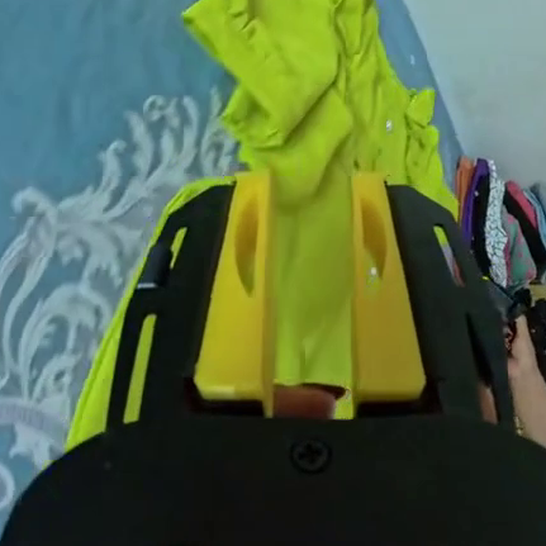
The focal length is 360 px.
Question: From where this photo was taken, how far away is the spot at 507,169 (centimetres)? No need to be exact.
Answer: The spot at 507,169 lies at roughly 139cm from the camera.

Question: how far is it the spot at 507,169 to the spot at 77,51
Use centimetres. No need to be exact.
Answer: The distance of the spot at 507,169 from the spot at 77,51 is about 175cm.

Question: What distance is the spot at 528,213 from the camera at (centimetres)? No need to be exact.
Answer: The range from the camera to the spot at 528,213 is 144cm.

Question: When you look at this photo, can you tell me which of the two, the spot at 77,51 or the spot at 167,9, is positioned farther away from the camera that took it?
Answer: Comparing the spot at 77,51 with the spot at 167,9, the object at greater depth is the spot at 167,9.

